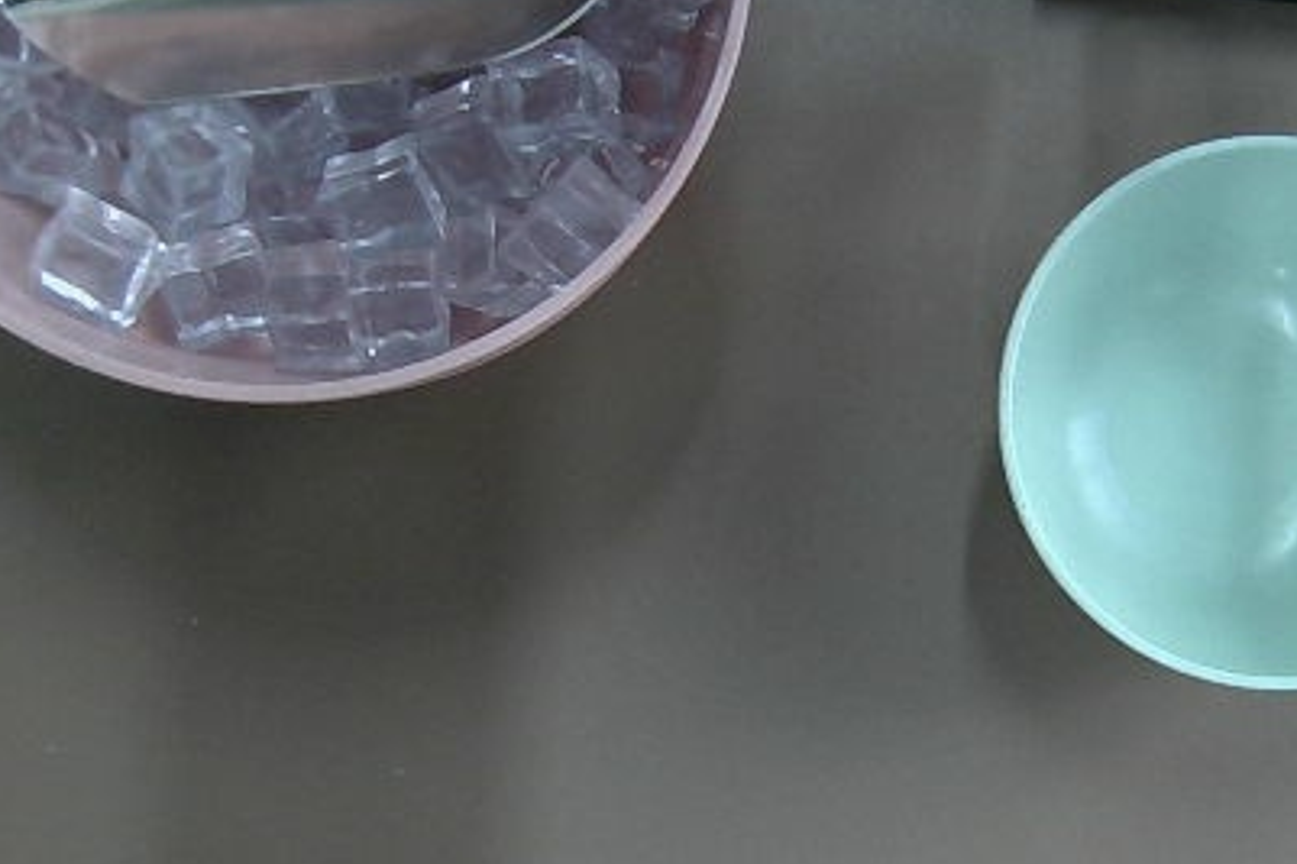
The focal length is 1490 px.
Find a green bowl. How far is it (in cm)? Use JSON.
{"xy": [1272, 409], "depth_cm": 40.9}
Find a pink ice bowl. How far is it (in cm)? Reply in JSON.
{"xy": [266, 286], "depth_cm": 34.8}
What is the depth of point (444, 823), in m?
0.395
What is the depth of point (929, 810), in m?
0.405
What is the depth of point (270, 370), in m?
0.347
